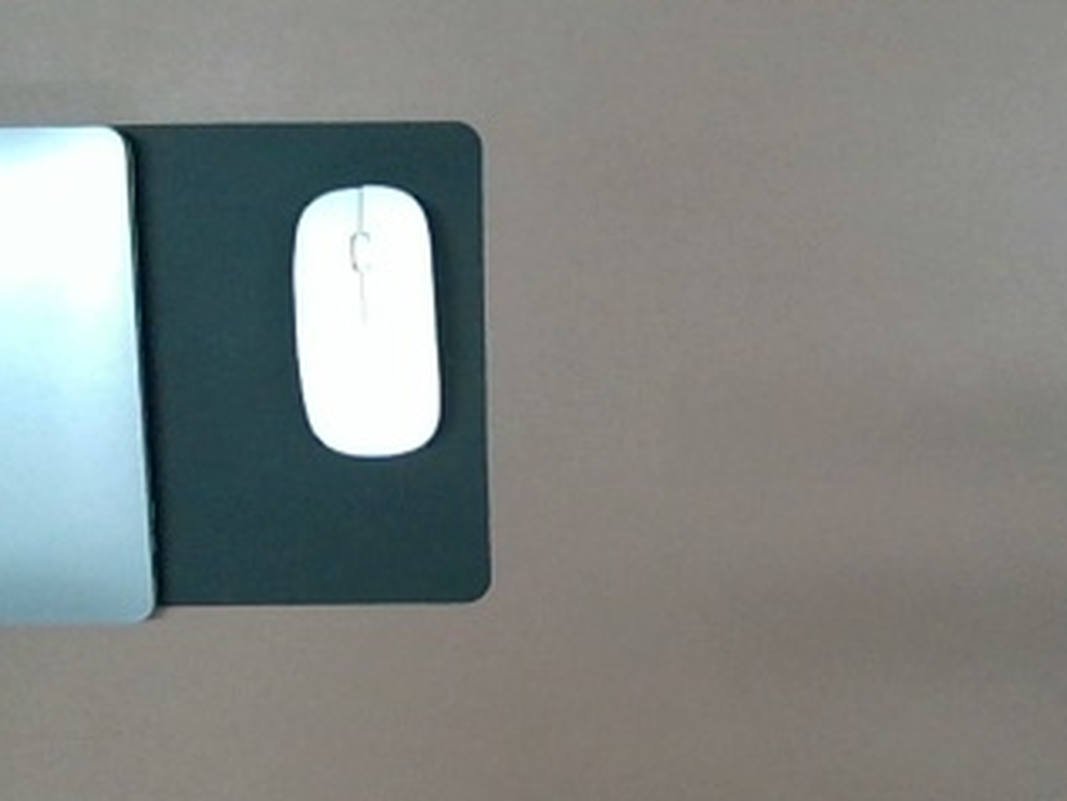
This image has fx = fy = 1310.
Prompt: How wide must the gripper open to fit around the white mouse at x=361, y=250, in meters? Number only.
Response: 0.060

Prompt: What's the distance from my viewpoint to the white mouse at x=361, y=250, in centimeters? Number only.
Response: 54.5

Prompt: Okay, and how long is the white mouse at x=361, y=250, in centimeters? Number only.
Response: 11.4

